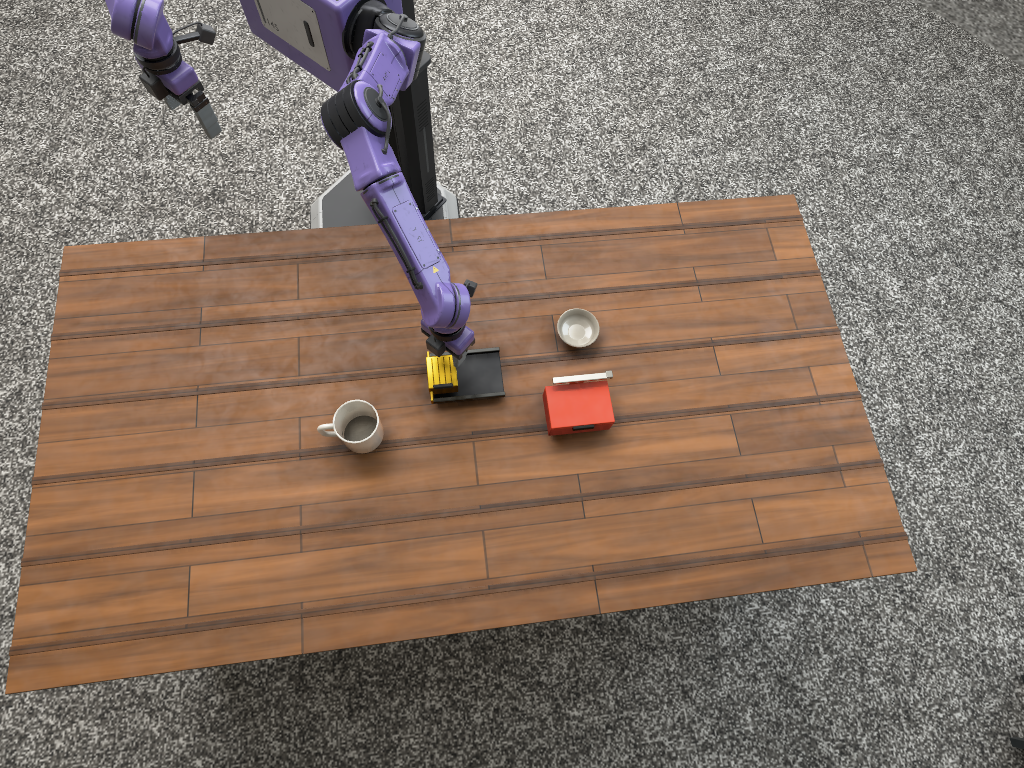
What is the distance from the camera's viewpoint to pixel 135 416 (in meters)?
1.271

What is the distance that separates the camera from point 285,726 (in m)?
1.781

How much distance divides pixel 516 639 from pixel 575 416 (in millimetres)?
948

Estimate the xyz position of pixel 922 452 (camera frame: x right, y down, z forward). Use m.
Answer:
(1.413, 0.236, 2.176)

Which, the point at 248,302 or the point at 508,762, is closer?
the point at 248,302

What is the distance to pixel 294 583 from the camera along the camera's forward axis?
1.180 metres

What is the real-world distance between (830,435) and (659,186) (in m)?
1.459

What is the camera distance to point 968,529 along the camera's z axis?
6.864ft

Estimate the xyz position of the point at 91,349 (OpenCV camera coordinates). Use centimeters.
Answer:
(-87.4, -7.2, 131.4)

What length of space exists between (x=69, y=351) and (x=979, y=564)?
8.630 ft

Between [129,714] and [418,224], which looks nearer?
[418,224]

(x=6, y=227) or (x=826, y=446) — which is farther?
(x=6, y=227)

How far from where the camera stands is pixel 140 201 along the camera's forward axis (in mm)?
2336

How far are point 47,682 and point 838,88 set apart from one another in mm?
3287

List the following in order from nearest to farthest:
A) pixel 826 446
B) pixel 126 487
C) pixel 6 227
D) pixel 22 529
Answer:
pixel 126 487, pixel 826 446, pixel 22 529, pixel 6 227

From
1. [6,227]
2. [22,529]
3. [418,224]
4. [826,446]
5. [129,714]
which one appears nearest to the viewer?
[418,224]

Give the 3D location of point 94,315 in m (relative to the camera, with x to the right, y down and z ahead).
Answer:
(-0.885, -0.145, 1.340)

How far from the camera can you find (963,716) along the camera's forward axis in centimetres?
189.4

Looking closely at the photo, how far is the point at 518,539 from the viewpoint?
4.042ft

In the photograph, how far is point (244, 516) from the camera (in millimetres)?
1217

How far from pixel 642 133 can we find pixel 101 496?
7.451ft

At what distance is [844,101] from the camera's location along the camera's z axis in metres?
2.706

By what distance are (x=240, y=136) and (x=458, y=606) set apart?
2111 millimetres
